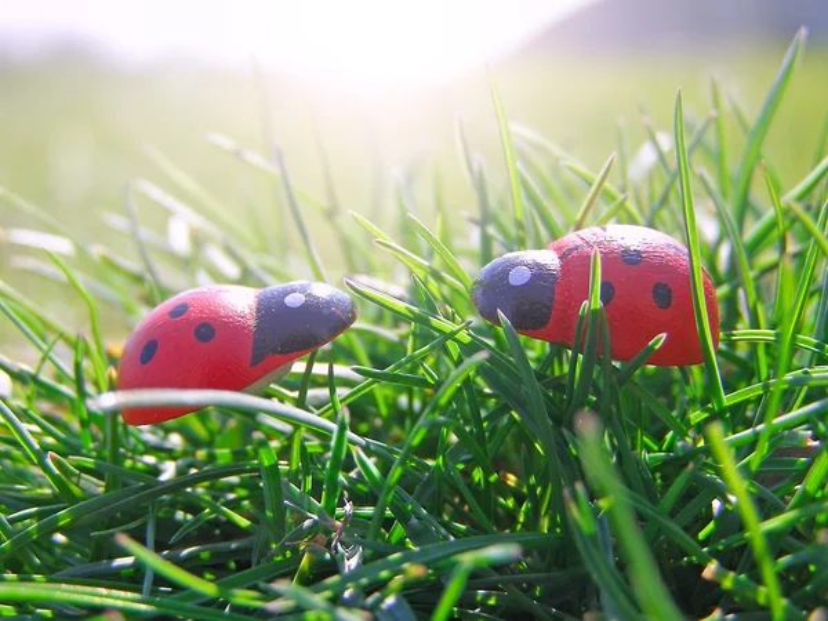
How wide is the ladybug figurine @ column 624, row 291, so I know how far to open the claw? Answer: Somewhere near 0.4 in.
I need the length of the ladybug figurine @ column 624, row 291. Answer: Roughly 0.8 in at its longest.
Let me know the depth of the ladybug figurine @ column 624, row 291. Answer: Estimated at 3.7 in.
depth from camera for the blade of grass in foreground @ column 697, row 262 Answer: That's 3.6 in.
